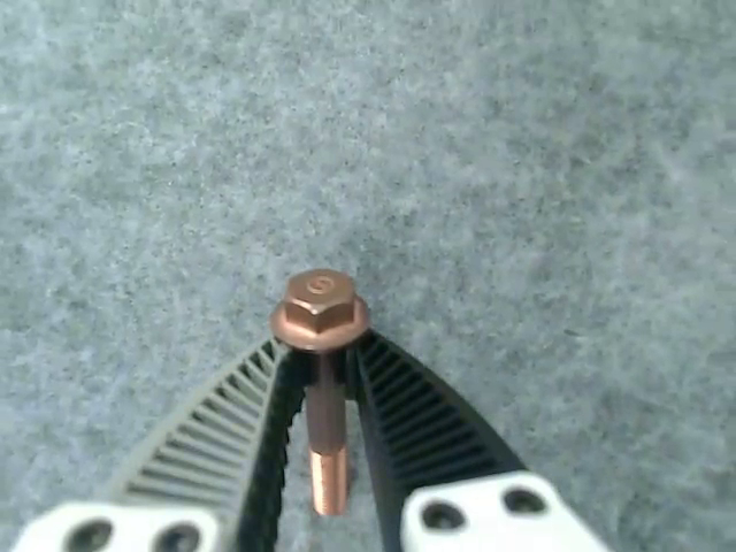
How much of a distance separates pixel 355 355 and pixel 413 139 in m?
0.07

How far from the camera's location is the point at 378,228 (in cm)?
14.8

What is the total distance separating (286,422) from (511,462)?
0.04 m

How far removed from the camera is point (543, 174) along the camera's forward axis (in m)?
0.15

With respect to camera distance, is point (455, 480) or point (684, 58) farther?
point (684, 58)

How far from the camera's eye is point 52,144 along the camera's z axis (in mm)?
155

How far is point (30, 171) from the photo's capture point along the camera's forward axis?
0.15 meters

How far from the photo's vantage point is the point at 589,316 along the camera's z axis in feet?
0.48

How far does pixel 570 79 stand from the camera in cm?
14.9

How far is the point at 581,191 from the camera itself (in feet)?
0.49

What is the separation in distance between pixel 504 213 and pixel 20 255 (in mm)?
143

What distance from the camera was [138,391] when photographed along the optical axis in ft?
0.49

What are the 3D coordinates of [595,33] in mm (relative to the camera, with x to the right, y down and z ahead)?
(66, -70, 149)

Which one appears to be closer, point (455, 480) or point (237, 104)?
point (455, 480)

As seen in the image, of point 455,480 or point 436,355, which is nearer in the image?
point 455,480

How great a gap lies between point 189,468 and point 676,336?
0.13 m

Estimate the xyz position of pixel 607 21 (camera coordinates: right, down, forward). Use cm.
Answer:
(6.9, -7.4, 14.9)

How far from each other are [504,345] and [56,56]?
0.16 meters

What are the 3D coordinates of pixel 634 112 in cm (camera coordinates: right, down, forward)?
(7.7, -4.8, 14.9)

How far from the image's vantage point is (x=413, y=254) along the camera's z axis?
5.84 inches
